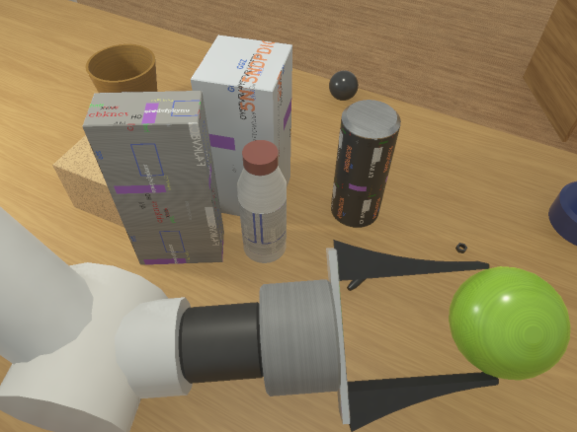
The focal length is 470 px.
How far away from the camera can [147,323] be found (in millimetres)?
324

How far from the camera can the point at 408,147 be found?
59.1cm

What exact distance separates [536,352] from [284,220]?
0.231 m

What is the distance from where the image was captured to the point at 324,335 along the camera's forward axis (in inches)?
12.23

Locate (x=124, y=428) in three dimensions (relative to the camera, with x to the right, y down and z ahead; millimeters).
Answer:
(-108, 141, 313)

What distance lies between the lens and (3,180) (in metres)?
0.549

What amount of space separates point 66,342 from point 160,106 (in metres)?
0.178

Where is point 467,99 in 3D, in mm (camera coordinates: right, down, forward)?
(675, -441, 1776)

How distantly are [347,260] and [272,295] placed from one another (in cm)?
5.9

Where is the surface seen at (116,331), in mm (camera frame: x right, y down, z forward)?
(-117, 79, 321)

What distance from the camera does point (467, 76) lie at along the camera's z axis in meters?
1.870

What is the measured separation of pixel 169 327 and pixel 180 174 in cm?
12.4

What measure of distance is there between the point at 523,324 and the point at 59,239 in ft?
1.440

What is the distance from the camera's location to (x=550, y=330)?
310 mm

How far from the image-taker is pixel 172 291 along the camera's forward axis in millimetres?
458

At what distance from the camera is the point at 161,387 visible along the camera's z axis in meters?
0.322

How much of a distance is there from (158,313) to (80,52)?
1.824 feet

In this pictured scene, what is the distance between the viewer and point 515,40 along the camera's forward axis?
2040 millimetres

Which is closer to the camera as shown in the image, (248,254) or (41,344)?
(41,344)
